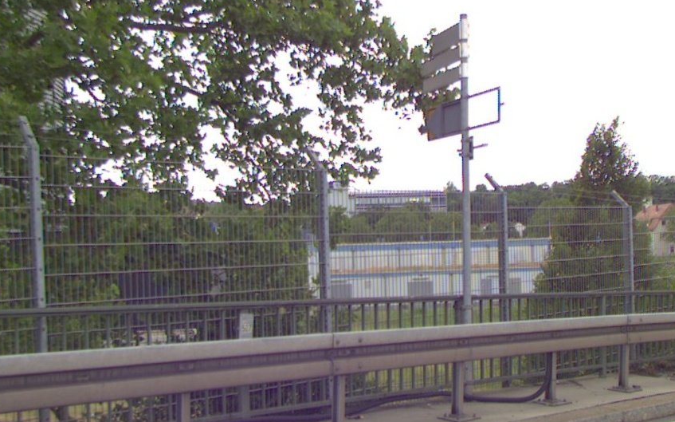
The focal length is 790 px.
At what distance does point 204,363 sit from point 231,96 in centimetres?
680

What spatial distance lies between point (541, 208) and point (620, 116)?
234 inches

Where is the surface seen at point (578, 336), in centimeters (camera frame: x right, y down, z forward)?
(238, 119, 770)

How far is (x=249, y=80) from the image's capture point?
1021 centimetres

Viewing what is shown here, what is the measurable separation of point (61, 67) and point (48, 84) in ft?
2.24

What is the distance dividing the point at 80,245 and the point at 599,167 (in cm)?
990

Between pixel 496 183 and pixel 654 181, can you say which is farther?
pixel 654 181

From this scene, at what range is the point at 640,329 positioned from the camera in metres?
8.43

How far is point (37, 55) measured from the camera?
7380 millimetres

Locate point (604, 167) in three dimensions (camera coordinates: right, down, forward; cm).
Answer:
(477, -75, 1403)

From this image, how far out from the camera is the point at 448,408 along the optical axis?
95.0ft

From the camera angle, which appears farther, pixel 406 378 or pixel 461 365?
pixel 406 378

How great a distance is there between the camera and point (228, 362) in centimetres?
531

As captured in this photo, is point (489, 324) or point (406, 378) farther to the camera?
point (406, 378)

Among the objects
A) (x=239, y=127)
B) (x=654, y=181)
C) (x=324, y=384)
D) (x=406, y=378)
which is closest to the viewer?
(x=406, y=378)

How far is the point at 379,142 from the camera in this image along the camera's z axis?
34.4 ft

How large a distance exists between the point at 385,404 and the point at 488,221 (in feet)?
73.1

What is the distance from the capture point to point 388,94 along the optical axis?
10699 mm

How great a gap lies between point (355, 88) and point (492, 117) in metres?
3.58

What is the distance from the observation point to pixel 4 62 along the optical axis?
756 centimetres

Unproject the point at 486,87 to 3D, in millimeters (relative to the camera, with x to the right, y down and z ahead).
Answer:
(1412, -1123, 7509)

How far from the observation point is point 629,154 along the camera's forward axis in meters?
13.9

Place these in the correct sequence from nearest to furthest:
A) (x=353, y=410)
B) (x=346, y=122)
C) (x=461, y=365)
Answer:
1. (x=461, y=365)
2. (x=346, y=122)
3. (x=353, y=410)
